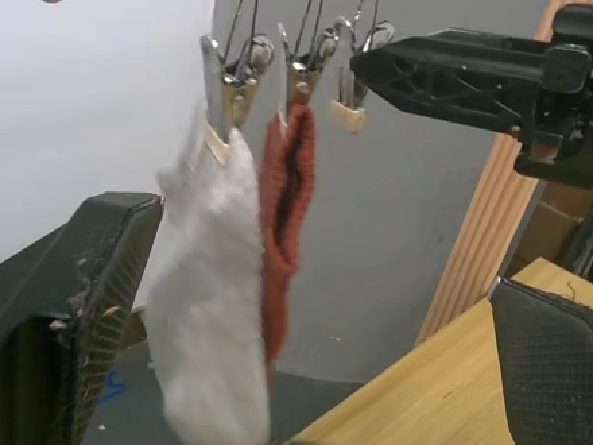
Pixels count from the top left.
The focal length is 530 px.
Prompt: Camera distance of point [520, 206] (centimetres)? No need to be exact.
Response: 57 centimetres.

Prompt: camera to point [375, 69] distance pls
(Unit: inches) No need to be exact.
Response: 8 inches.

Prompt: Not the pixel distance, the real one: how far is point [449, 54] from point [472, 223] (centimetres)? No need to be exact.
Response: 54 centimetres.

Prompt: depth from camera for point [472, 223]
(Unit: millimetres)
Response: 680 millimetres.

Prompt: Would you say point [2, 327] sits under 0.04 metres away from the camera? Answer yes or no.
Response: No.

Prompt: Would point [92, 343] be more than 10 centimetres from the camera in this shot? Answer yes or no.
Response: No.

